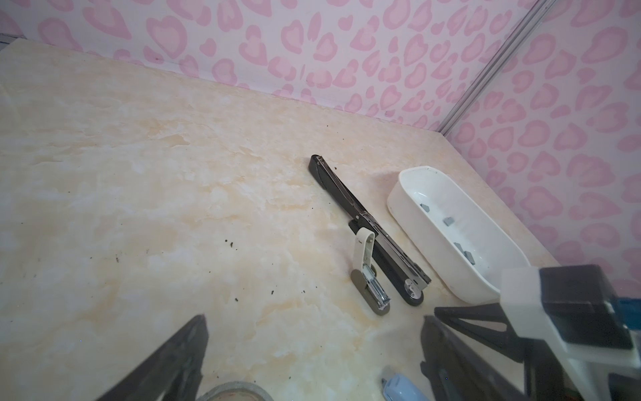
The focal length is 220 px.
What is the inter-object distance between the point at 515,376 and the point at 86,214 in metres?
0.588

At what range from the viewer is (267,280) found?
0.280m

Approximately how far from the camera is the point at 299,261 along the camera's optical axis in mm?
311

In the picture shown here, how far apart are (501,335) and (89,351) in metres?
0.375

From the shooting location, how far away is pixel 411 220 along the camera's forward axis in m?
0.396

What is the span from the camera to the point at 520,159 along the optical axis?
67.1cm

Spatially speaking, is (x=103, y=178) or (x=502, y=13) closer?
(x=103, y=178)

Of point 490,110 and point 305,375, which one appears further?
point 490,110

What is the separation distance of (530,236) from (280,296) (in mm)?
682

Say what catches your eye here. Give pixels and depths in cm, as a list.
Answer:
- white tray (426, 239): 37.8 cm

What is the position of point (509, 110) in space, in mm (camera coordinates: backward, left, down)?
(-697, -616, -262)

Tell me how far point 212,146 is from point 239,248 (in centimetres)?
19.4

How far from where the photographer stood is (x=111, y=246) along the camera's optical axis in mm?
245

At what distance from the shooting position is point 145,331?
211mm

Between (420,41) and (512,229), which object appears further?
(420,41)

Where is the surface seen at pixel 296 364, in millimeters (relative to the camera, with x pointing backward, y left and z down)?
(-235, 16, 161)

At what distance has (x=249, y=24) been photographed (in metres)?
0.497

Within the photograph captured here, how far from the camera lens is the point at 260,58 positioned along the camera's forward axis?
0.549m
